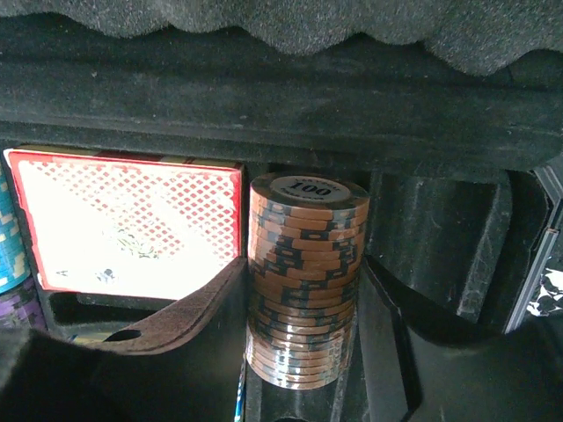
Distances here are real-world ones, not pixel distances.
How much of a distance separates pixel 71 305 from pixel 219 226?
4.19 inches

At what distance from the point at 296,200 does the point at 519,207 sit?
3.38 inches

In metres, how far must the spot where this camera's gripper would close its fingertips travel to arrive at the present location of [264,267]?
0.03

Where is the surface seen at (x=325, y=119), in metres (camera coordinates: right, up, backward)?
(0.012, 0.025, -0.105)

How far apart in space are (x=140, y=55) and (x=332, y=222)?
0.07 metres

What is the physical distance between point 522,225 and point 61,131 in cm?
16.9

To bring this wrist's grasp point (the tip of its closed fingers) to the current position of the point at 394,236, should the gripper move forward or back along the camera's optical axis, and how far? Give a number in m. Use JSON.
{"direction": "forward", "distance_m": 0.029}

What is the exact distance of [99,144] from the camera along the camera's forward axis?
0.14 meters

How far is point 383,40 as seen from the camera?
3.75 inches

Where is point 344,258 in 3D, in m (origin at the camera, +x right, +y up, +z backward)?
(0.020, -0.015, -0.120)

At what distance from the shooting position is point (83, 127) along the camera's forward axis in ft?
0.44

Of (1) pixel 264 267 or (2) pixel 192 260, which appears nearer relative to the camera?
(1) pixel 264 267

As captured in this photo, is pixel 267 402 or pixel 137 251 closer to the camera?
pixel 137 251

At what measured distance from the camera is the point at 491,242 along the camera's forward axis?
14.5 cm

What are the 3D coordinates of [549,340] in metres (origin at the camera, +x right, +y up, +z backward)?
(0.026, -0.013, -0.035)

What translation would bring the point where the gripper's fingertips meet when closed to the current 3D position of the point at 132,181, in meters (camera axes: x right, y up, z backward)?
(-0.067, 0.032, -0.005)

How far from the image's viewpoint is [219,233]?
16.0 centimetres

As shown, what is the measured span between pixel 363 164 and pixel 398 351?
7.0 cm

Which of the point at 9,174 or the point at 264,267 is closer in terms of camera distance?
the point at 264,267

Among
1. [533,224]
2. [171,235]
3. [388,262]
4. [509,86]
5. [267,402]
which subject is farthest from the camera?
[267,402]

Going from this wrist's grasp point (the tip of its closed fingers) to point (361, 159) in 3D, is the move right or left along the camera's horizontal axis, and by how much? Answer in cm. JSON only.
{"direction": "right", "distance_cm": 1.9}

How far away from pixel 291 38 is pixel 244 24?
0.01m

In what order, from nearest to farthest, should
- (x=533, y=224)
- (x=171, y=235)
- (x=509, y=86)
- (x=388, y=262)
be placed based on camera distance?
(x=509, y=86), (x=533, y=224), (x=171, y=235), (x=388, y=262)

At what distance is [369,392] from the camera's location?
0.12 m

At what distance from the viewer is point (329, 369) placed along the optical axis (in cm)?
13.3

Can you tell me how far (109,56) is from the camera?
0.11 metres

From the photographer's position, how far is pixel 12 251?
174 millimetres
